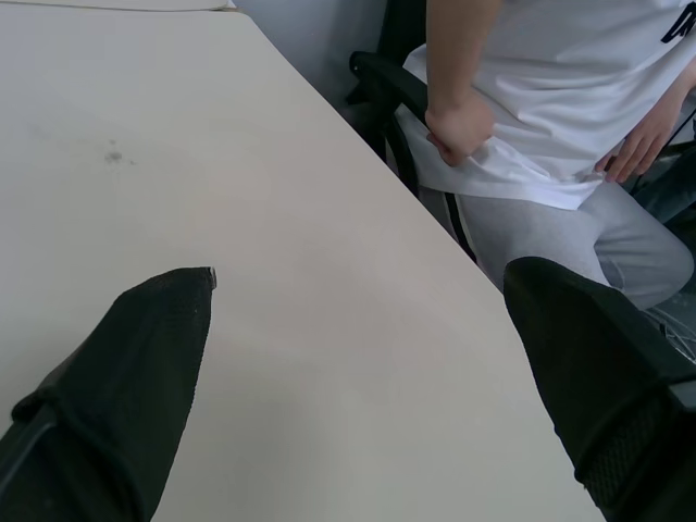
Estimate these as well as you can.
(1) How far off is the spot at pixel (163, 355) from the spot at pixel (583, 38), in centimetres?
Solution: Around 66.3 centimetres.
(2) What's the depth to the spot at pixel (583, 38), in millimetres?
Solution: I'd say 551 millimetres.
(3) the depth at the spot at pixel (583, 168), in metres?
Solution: About 0.667 metres.
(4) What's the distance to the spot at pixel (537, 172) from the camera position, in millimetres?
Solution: 650 millimetres from the camera.
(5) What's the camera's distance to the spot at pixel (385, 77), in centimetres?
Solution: Maybe 68.8 centimetres.
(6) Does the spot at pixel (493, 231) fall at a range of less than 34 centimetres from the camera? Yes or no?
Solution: no
